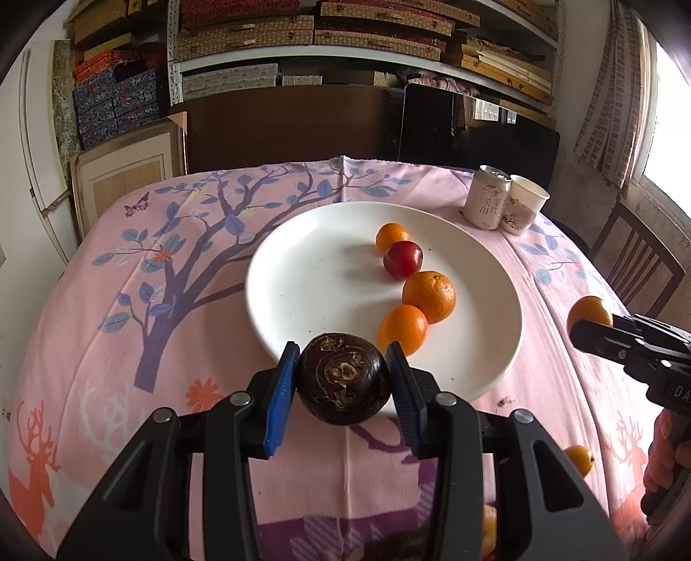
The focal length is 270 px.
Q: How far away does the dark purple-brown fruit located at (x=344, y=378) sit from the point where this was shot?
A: The distance between the lens and the dark purple-brown fruit located at (x=344, y=378) is 10.0 centimeters.
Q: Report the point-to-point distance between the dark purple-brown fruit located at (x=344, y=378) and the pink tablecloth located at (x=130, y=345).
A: Measured point to point, the dark purple-brown fruit located at (x=344, y=378) and the pink tablecloth located at (x=130, y=345) are 22.1 centimeters apart.
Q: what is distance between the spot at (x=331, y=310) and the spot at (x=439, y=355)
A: Going straight from the spot at (x=331, y=310) to the spot at (x=439, y=355) covers 10.2 centimeters.
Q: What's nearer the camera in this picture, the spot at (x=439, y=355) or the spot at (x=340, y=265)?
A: Weighing the spot at (x=439, y=355) against the spot at (x=340, y=265) for camera distance, the nearer is the spot at (x=439, y=355).
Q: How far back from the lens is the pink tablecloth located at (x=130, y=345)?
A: The pink tablecloth located at (x=130, y=345) appears at a camera distance of 18.7 centimeters.
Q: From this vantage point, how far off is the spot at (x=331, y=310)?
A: The camera is separated from the spot at (x=331, y=310) by 23.6 centimeters.
